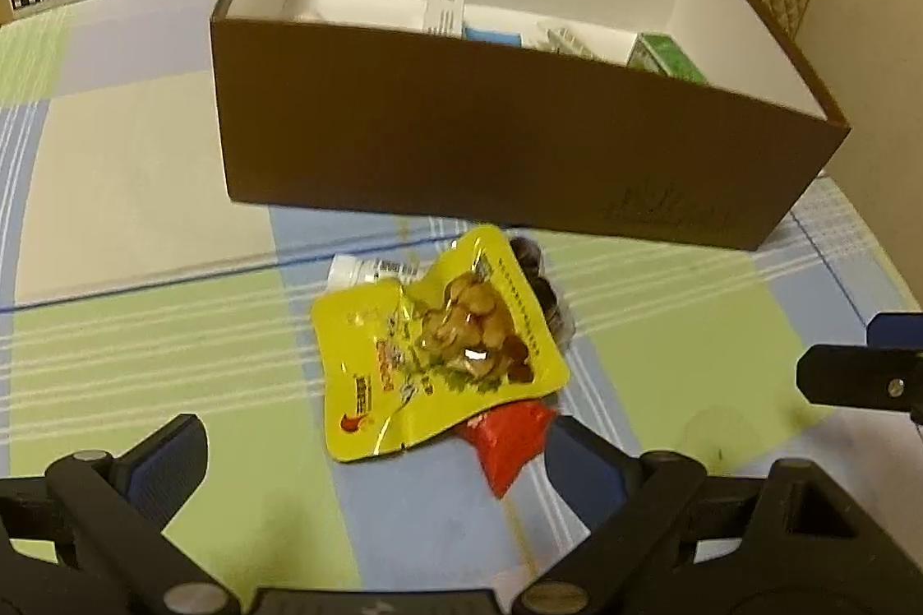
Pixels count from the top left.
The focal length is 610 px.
If a gripper is opened to exactly fit the brown box located at x=341, y=106 and then used on the yellow snack packet located at x=427, y=354, would the opening be too wide or too narrow? too wide
If your backpack had only a little room left, which would be easier to squeeze in: the yellow snack packet located at x=427, y=354 or the brown box located at x=341, y=106? the yellow snack packet
